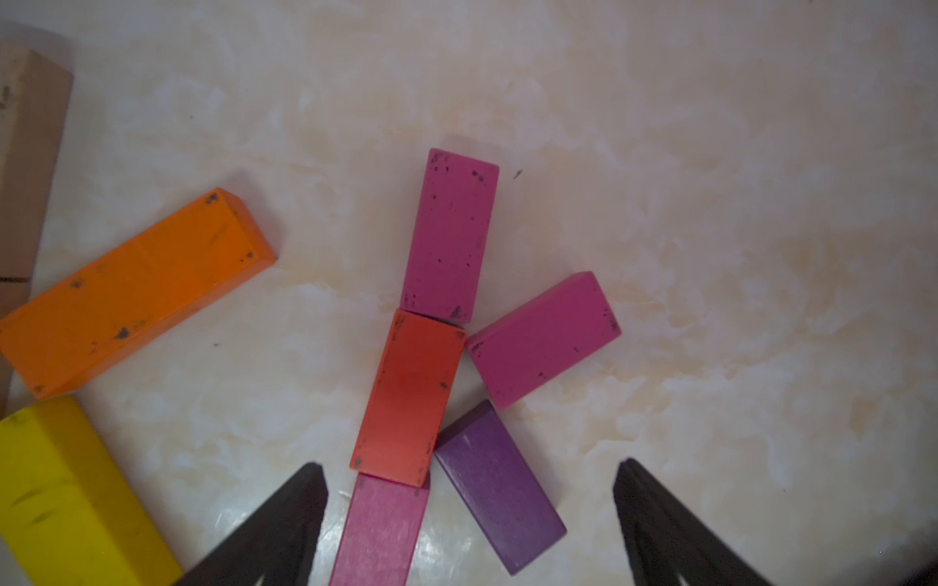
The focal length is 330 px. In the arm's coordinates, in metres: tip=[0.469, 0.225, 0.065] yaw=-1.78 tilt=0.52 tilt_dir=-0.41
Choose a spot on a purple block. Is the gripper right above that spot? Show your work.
Purple block: pixel (480, 458)
Where the gripper would land: (456, 433)
Offset right in the image ~ 0.010 m
Offset up in the image ~ -0.010 m
Image right, in the arm's axes = (cos(yaw), sin(yaw)) = (cos(-1.78), sin(-1.78)) = (-0.208, -0.978)
Image up, in the arm's axes = (-sin(yaw), cos(yaw)) = (0.978, -0.208)
Move = offset right * image right + offset up * image up = 0.010 * (-0.208, -0.978) + (-0.010) * (0.978, -0.208) = (-0.012, -0.008) m
Goal = tip + move = (0.469, 0.225) + (-0.012, -0.008) = (0.457, 0.217) m
Distance to move = sqrt((-0.012)**2 + (-0.008)**2) = 0.014 m
Lined up (within 0.02 m)? 0.014 < 0.02, so yes
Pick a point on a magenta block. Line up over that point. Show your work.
Magenta block: pixel (460, 179)
Where the gripper would land: (456, 433)
Offset right in the image ~ 0.000 m
Offset up in the image ~ 0.094 m
Image right, in the arm's axes = (cos(yaw), sin(yaw)) = (cos(-1.78), sin(-1.78)) = (-0.208, -0.978)
Image up, in the arm's axes = (-sin(yaw), cos(yaw)) = (0.978, -0.208)
Move = offset right * image right + offset up * image up = 0.000 * (-0.208, -0.978) + 0.094 * (0.978, -0.208) = (0.092, -0.020) m
Goal = tip + move = (0.469, 0.225) + (0.092, -0.020) = (0.561, 0.205) m
Distance to move = sqrt(0.092**2 + (-0.020)**2) = 0.094 m
Lined up before moving (within 0.02 m)? 0.094 >= 0.02, so no
